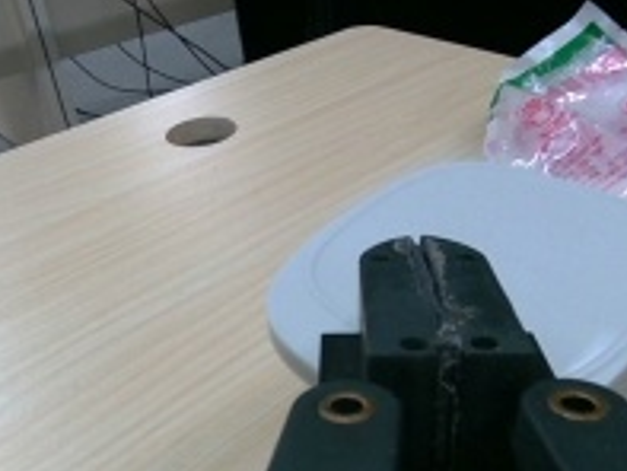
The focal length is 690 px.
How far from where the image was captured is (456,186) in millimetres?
176

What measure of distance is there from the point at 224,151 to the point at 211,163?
20 millimetres

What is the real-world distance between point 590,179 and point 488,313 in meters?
0.253

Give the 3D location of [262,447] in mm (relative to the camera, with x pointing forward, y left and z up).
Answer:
(253, 18, -77)

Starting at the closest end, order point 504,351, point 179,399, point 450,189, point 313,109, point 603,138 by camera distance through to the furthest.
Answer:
point 504,351
point 450,189
point 179,399
point 603,138
point 313,109

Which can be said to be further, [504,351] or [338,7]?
[338,7]

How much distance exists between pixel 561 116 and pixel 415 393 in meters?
0.326

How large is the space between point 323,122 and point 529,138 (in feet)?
0.539

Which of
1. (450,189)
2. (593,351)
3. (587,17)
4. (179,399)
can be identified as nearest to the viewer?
(593,351)

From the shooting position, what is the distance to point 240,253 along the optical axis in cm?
36.1

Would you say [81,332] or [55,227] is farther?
[55,227]

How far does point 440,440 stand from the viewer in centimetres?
8.1

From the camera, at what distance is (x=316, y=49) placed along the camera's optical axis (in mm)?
628

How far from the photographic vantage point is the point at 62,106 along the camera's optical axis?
69.35 inches

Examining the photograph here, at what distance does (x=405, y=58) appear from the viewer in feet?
1.936

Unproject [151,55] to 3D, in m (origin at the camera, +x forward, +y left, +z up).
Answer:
(1.846, 0.420, 0.470)

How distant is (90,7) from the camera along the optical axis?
1690 millimetres

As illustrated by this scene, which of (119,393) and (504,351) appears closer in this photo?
(504,351)

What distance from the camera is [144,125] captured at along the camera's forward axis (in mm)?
509

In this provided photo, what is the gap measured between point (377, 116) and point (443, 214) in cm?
33.7

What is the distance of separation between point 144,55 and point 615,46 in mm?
1605

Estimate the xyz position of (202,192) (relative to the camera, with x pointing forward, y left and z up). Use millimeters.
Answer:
(417, 65, 25)

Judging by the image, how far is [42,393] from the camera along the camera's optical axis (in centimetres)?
28.7
